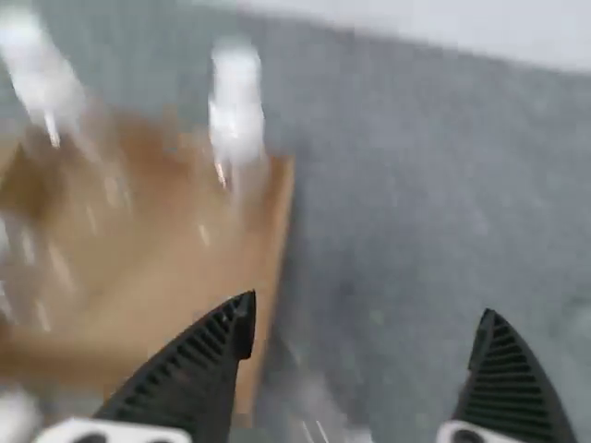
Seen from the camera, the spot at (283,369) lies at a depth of 25.1 centimeters.
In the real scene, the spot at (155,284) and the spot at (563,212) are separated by 32.2 centimeters, point to point.
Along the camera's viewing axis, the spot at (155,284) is 28.2 centimeters out.
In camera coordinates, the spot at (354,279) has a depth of 28.1 centimeters.
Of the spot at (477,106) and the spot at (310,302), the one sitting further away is the spot at (477,106).
